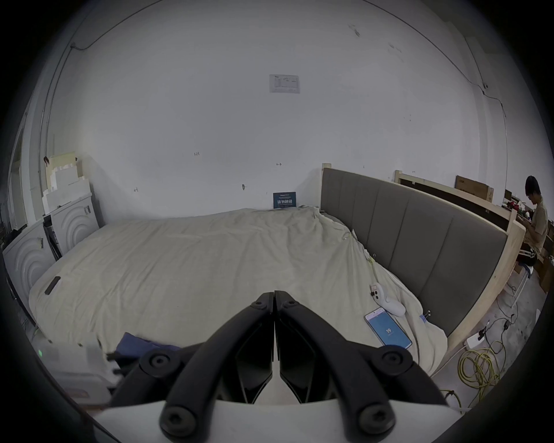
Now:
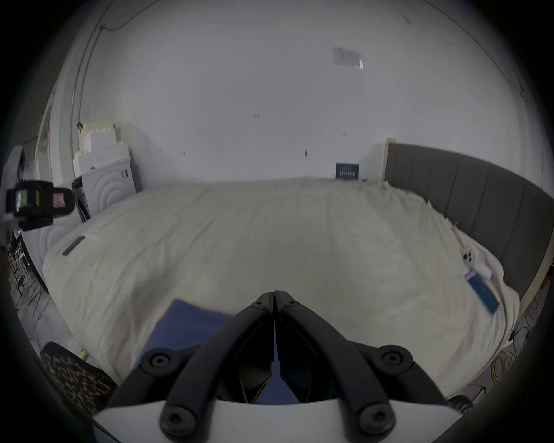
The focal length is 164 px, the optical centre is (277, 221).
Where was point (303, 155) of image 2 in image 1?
[241, 188]
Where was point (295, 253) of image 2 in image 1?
[204, 297]
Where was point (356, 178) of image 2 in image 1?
[293, 206]
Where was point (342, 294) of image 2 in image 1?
hidden
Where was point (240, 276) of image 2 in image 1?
[166, 315]
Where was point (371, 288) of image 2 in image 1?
hidden
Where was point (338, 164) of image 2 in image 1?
[274, 194]
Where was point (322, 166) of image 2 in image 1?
[259, 197]
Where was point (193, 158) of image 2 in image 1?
[144, 195]
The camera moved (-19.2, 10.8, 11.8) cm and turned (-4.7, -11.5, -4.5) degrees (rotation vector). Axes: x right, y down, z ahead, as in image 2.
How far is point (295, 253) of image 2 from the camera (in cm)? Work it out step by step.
Match in image 1: (204, 297)
Lens distortion: too large to triangulate
Depth ≈ 38.2 cm
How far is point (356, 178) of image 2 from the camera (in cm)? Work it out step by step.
Match in image 1: (293, 206)
Lens distortion: too large to triangulate
Depth ≈ 111.8 cm
